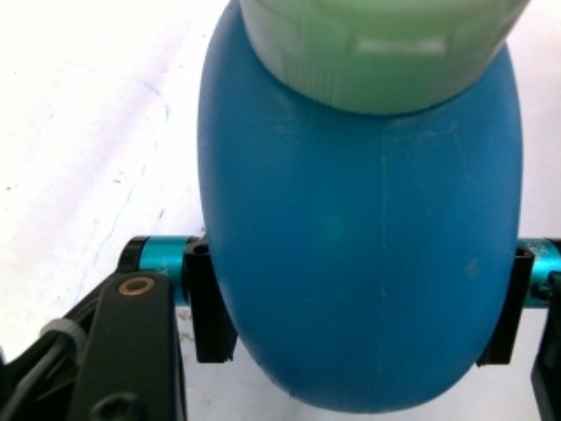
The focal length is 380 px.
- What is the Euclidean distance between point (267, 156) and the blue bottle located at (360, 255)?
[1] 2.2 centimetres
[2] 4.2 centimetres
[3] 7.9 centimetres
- [1]
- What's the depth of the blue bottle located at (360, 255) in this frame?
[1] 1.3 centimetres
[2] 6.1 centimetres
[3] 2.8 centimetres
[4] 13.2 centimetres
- [2]
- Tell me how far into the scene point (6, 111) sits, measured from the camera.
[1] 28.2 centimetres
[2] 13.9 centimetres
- [1]
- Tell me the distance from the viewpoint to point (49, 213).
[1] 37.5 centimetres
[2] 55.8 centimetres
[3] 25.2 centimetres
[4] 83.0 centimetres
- [3]
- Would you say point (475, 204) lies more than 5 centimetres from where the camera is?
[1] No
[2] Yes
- [2]
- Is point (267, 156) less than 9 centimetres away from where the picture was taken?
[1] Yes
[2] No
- [1]
